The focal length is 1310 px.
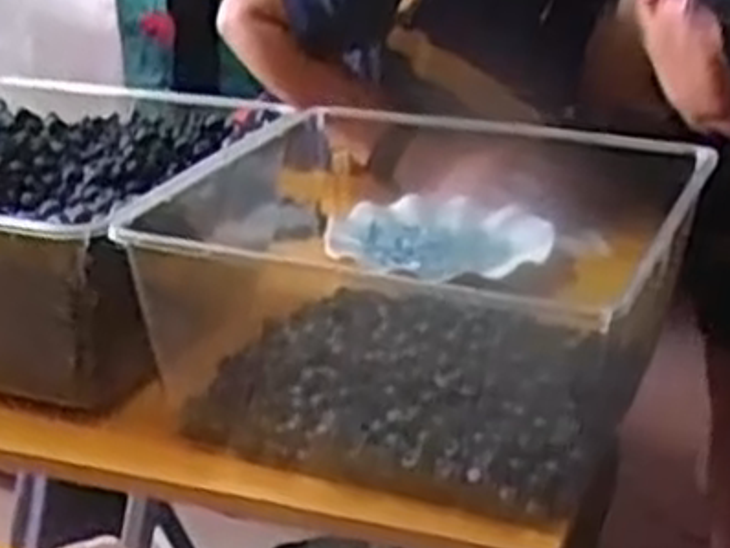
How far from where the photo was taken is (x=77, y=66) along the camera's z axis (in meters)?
1.577

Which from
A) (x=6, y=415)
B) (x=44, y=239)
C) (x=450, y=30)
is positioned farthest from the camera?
(x=450, y=30)

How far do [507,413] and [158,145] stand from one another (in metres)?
0.357

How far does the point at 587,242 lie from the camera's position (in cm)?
116.1

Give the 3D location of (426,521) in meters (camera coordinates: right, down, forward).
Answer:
(0.034, 0.139, 0.741)

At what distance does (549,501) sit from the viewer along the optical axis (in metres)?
0.742

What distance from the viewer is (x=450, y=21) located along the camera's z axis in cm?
115.7

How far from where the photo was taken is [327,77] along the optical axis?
1222 mm

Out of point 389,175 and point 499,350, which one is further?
point 389,175

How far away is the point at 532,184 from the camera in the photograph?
1.227 m

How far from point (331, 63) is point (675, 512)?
2.224ft

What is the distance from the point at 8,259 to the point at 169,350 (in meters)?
0.112

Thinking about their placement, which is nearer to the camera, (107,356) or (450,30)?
(107,356)

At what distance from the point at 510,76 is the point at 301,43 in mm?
195

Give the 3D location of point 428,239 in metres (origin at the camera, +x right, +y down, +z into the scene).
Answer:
(0.053, -0.029, 1.120)

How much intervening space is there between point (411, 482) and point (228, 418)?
12.0cm

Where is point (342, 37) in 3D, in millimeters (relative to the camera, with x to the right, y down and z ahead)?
(-21, -212, 1185)

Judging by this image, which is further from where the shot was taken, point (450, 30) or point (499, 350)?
point (450, 30)

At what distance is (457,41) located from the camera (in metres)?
1.179

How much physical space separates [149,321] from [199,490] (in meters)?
0.105

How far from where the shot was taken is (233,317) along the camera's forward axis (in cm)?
82.6

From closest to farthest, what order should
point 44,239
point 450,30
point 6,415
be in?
point 44,239, point 6,415, point 450,30

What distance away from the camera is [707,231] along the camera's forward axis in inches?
45.84
